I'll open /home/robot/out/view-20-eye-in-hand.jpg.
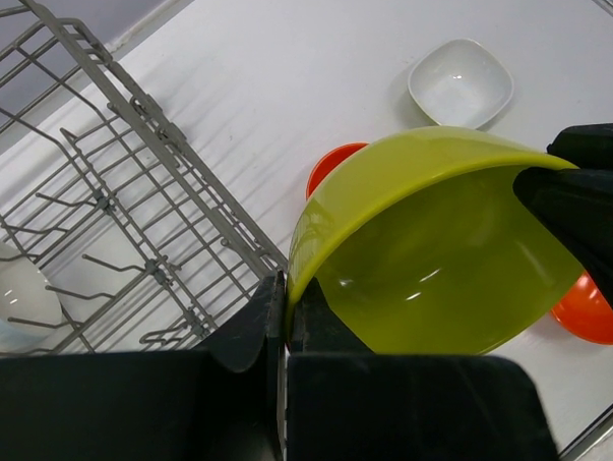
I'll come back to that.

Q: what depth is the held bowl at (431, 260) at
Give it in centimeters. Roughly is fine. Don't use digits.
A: nineteen centimetres
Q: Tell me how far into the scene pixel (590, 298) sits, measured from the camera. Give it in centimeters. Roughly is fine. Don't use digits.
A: forty centimetres
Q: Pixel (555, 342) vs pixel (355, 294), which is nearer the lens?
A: pixel (355, 294)
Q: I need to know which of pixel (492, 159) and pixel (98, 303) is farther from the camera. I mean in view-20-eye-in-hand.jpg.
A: pixel (98, 303)
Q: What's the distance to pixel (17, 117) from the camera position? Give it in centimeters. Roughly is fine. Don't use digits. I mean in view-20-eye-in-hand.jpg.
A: forty-five centimetres
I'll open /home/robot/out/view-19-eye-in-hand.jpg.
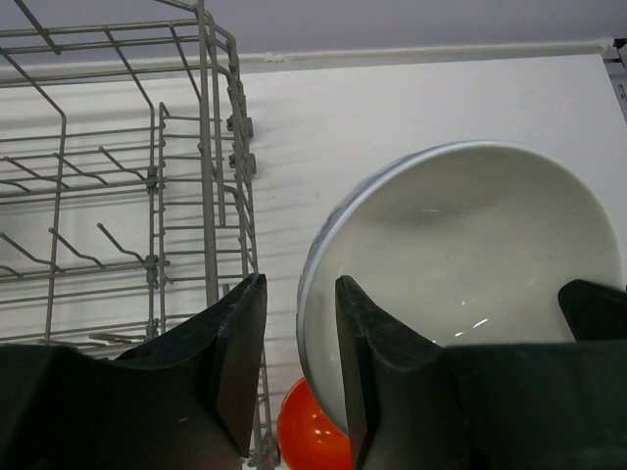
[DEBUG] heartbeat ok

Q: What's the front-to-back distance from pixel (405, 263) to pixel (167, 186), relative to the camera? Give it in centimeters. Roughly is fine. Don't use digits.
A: twenty-nine centimetres
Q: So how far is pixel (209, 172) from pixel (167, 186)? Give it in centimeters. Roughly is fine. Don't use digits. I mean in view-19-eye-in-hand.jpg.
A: twenty-three centimetres
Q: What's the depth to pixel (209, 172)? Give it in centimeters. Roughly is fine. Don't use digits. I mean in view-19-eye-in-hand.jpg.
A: twenty-five centimetres
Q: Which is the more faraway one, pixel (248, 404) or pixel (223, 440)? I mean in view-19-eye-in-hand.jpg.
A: pixel (248, 404)
